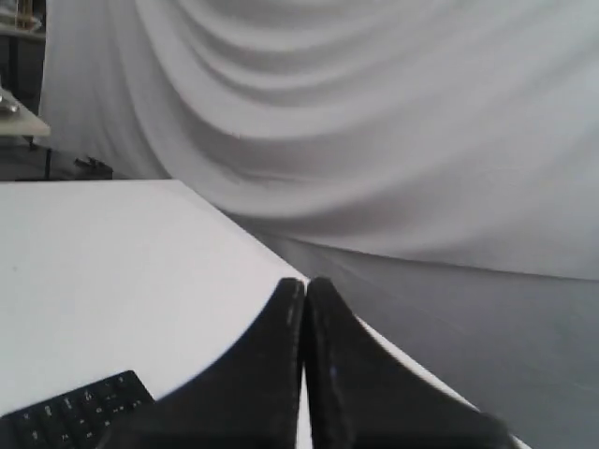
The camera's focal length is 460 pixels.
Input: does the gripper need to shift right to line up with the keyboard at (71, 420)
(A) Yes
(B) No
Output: (B)
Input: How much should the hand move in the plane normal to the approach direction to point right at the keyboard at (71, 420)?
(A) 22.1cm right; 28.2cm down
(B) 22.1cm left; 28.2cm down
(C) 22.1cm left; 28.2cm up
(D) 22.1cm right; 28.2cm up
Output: (B)
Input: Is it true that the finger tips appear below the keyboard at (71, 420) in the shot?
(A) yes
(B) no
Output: (B)
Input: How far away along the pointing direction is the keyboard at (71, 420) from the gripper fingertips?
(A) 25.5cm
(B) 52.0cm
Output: (A)
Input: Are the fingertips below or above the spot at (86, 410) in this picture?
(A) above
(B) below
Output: (A)
